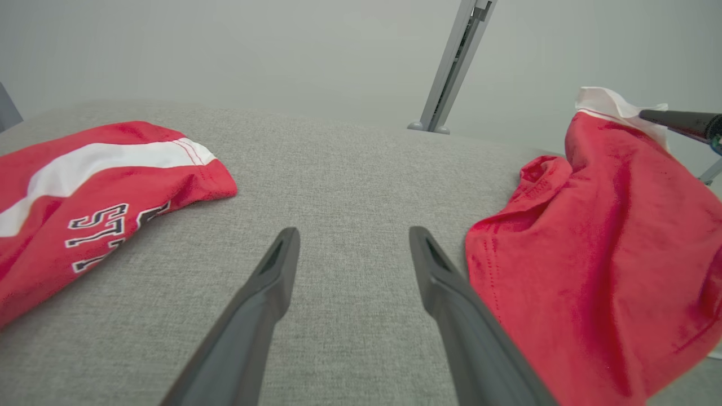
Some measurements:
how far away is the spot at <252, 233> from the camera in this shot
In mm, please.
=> 172
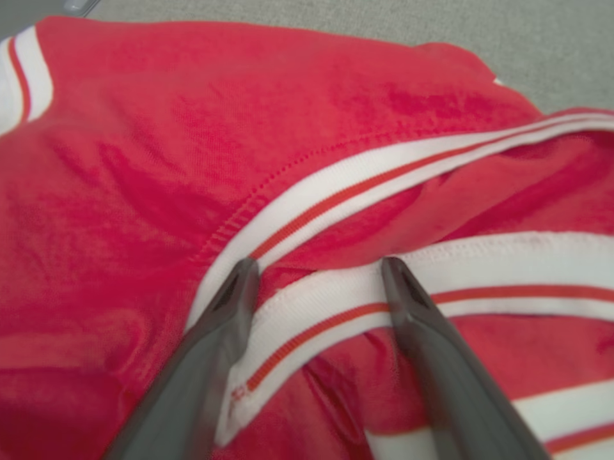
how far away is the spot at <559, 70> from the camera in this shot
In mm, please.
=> 116
